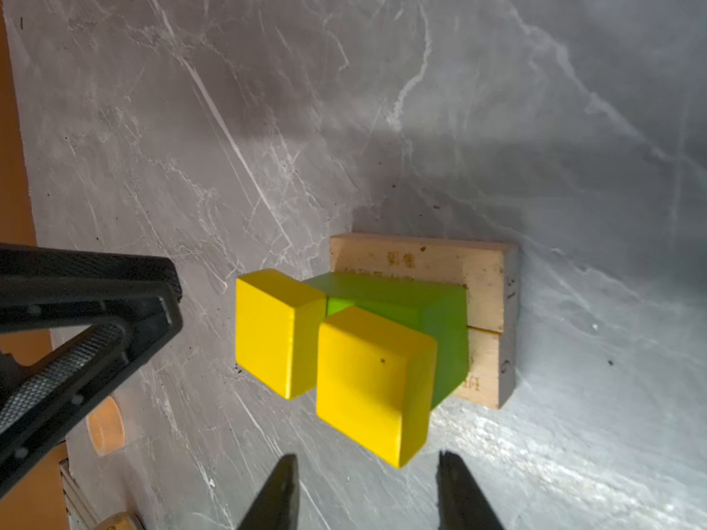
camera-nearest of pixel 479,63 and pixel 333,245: pixel 479,63
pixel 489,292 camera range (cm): 13.0
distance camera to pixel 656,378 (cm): 11.7
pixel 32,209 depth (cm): 53.3
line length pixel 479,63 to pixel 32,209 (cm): 59.6
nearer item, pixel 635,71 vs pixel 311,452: pixel 635,71
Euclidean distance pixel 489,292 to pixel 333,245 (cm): 6.9
